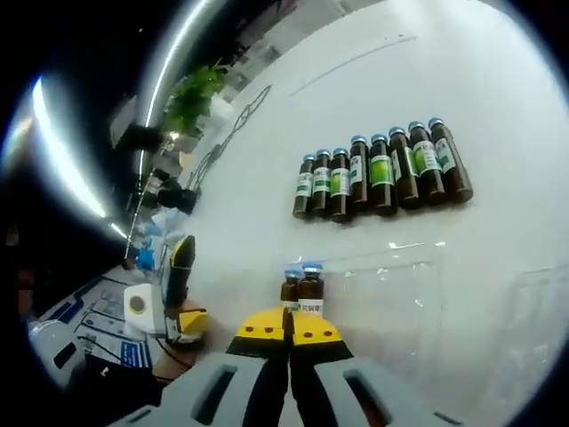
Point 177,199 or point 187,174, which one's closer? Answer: point 177,199
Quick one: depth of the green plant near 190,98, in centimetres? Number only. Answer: 55.0
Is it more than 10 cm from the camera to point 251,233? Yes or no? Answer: yes
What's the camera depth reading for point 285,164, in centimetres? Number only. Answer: 24.3
